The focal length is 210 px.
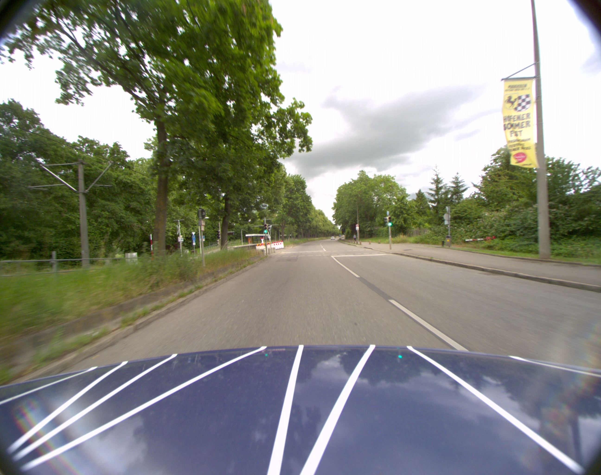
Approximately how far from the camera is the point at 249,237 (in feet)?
196

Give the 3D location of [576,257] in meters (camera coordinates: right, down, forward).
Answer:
(17.15, 1.08, 13.16)

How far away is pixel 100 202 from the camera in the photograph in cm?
2214

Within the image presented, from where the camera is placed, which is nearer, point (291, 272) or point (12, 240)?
point (291, 272)

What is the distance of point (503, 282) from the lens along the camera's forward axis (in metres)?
7.24

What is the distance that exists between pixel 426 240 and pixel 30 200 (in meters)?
35.6

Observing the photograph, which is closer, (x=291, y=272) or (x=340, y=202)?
(x=291, y=272)

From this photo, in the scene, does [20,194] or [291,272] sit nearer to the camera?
[291,272]

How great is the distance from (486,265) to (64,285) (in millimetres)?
14295

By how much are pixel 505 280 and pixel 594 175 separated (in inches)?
660

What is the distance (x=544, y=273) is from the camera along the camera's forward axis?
24.2ft

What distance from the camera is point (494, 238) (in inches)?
743

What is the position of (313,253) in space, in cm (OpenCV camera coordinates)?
(131, 148, 2370)

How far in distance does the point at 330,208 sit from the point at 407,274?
62.1m

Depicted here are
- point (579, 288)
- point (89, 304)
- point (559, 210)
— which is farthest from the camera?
point (559, 210)

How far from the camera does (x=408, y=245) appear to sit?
83.2ft

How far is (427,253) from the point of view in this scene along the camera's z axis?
1555 centimetres

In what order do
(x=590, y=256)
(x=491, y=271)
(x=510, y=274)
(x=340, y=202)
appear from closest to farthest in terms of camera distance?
(x=510, y=274)
(x=491, y=271)
(x=590, y=256)
(x=340, y=202)

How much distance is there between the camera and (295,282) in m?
7.94

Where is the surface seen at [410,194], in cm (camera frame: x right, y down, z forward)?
(2386, -986, 4647)

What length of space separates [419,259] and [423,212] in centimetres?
5262

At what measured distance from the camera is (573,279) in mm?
6376

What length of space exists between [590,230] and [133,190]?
1761 inches
